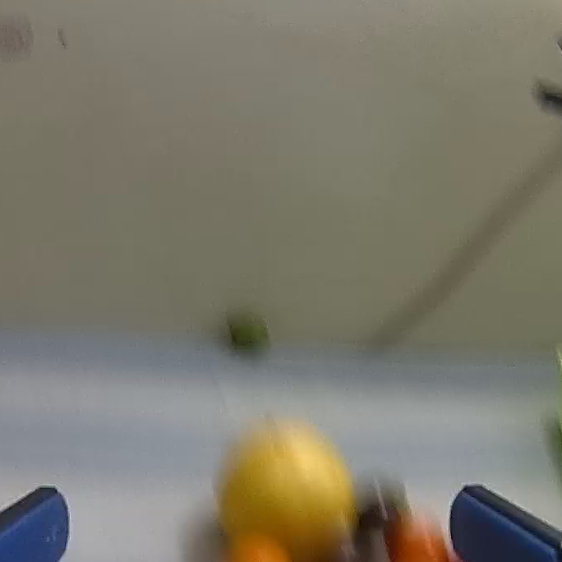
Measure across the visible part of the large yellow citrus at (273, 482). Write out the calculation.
Real size ≈ 6.4 cm
Endpoints: (223, 467), (355, 507)
Apparent size = √((355 - 223)² + (507 - 467)²) = 138 px
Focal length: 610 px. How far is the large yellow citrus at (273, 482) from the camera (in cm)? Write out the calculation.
Distance = focal length × real size / apparent size = 610 × 6.4 / 138 = 28.3 cm
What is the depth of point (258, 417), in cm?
40.7
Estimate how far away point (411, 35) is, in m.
0.410
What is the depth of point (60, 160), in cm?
39.8
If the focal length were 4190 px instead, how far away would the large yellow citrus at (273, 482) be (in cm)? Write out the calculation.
Distance = focal length × real size / apparent size = 4190 × 6.4 / 138 = 194.3 cm
